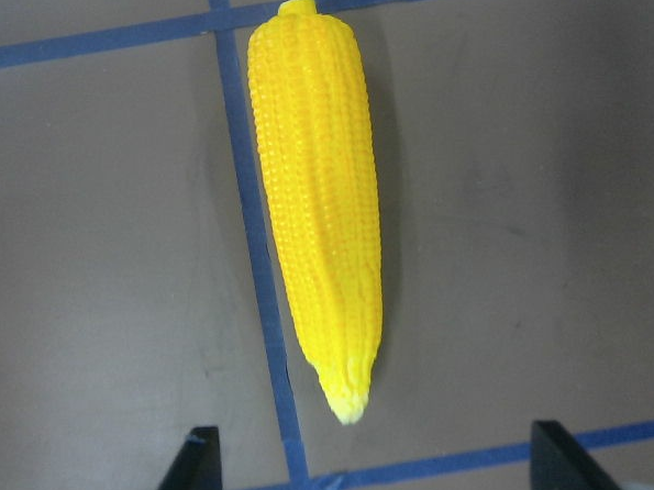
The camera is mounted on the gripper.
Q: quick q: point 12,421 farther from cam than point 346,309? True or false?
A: true
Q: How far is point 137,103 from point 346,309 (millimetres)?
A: 143 mm
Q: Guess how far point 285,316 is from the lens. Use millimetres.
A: 258 mm
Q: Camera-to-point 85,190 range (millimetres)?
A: 253 mm
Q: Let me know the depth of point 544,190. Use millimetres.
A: 254 mm
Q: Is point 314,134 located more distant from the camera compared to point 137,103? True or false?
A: false
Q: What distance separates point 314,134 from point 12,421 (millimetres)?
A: 212 mm
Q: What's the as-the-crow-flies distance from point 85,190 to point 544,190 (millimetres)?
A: 228 mm
